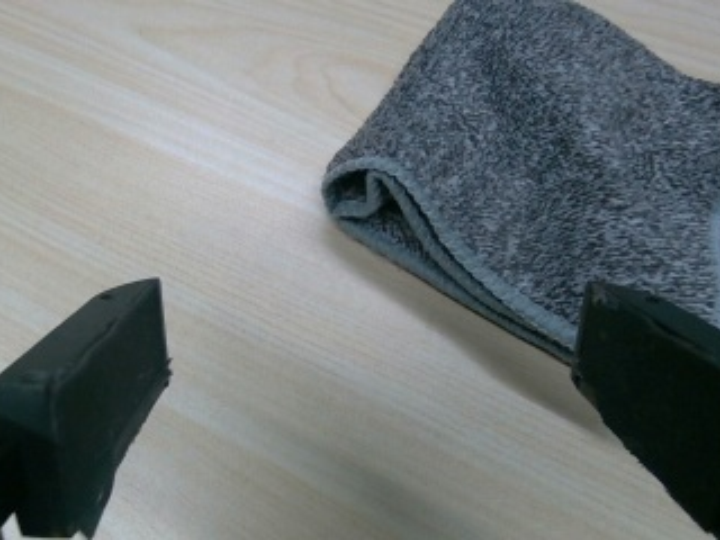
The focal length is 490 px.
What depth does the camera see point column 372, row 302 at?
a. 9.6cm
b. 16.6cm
b
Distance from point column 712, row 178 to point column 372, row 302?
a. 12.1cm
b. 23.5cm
a
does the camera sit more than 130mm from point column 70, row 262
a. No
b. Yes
b
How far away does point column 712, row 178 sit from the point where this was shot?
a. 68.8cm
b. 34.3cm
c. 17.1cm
c
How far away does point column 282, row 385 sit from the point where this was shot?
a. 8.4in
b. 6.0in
b
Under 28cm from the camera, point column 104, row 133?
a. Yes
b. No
a
